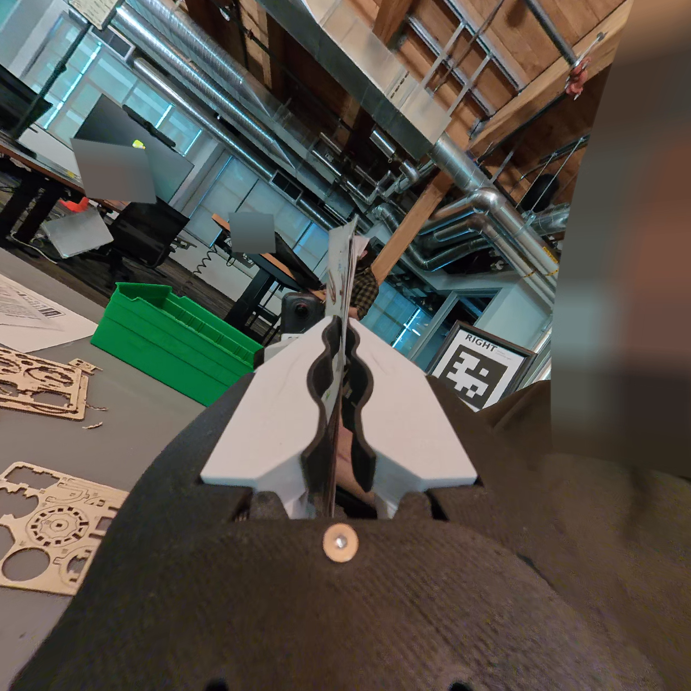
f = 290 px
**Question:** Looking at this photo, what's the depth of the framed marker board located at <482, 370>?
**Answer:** around 34.2 inches

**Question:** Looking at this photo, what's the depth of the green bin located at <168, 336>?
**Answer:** around 17.7 inches

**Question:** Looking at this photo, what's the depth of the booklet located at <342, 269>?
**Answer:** around 5.3 inches

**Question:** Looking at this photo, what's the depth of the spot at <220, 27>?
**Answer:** around 150.8 inches

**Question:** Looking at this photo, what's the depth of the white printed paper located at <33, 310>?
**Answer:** around 16.5 inches

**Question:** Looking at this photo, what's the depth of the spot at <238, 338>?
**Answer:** around 26.2 inches

